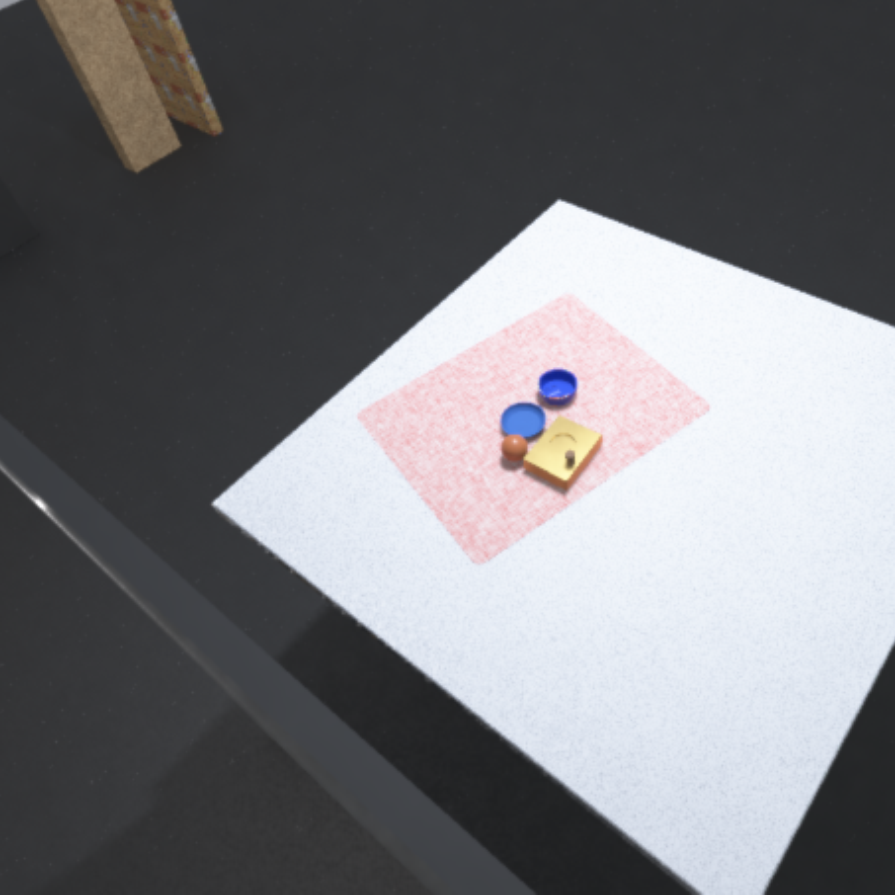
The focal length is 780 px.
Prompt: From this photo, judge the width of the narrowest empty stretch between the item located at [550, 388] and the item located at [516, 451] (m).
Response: 0.09 metres

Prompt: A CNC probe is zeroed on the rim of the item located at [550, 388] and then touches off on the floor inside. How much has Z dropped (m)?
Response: 0.02 metres

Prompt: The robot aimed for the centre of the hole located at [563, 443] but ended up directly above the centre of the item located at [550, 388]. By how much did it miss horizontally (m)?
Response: 0.12 metres

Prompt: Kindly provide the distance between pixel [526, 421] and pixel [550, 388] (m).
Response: 0.08 metres

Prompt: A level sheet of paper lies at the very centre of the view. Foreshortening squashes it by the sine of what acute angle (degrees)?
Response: 51°

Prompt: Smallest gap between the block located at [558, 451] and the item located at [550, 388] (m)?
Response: 0.03 metres

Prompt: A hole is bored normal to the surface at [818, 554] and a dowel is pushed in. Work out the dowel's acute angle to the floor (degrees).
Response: 90°

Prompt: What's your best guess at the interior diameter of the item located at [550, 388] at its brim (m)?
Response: 0.06 metres

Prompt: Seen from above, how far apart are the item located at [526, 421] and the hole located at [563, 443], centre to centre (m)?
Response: 0.08 metres

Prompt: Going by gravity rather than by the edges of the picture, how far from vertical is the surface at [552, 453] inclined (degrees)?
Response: 84°

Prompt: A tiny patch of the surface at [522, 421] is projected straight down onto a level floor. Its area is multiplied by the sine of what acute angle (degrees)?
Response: 89°

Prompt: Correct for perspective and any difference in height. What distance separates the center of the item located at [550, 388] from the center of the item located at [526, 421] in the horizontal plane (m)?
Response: 0.08 metres

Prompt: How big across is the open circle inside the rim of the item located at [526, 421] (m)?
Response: 0.07 metres

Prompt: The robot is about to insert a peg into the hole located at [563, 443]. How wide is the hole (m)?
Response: 0.04 metres

